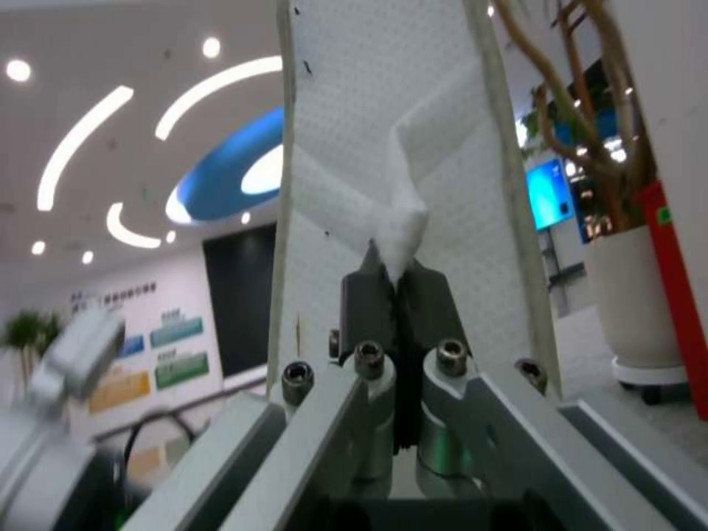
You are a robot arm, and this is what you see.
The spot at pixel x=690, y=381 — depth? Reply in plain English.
In this image, the depth of the spot at pixel x=690, y=381 is roughly 103.7 centimetres.

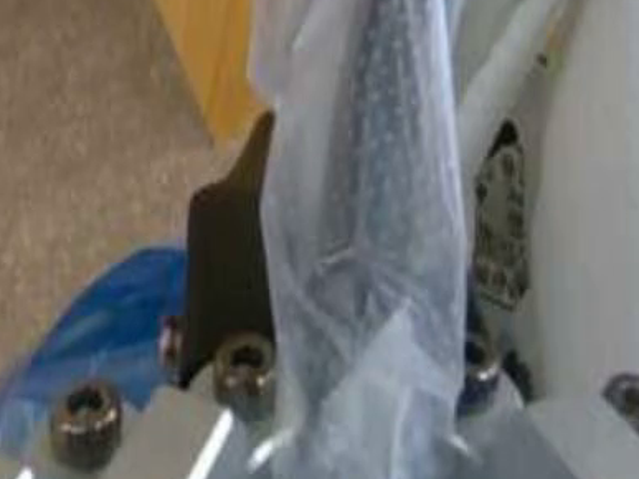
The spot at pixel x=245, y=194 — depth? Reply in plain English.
In this image, the depth of the spot at pixel x=245, y=194 is roughly 12.6 centimetres.

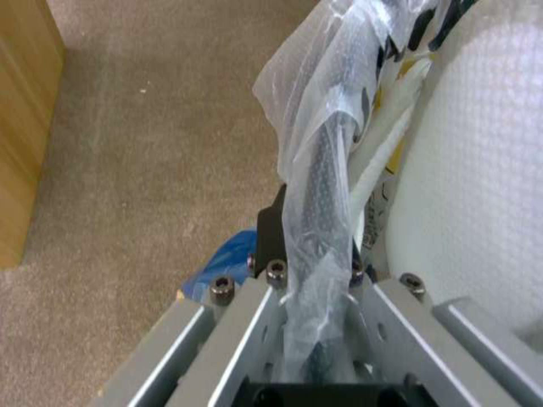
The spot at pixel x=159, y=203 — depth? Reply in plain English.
In this image, the depth of the spot at pixel x=159, y=203 is roughly 48.8 centimetres.

